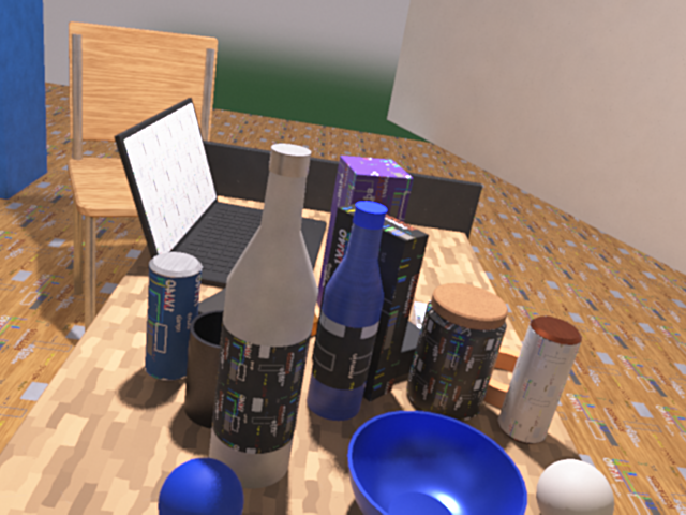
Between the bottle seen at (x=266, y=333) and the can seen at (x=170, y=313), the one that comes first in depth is the bottle.
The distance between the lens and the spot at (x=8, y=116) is 2542 millimetres.
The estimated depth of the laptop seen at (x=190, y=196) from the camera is 1034 millimetres.
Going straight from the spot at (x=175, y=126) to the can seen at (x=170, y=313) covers 467 millimetres.
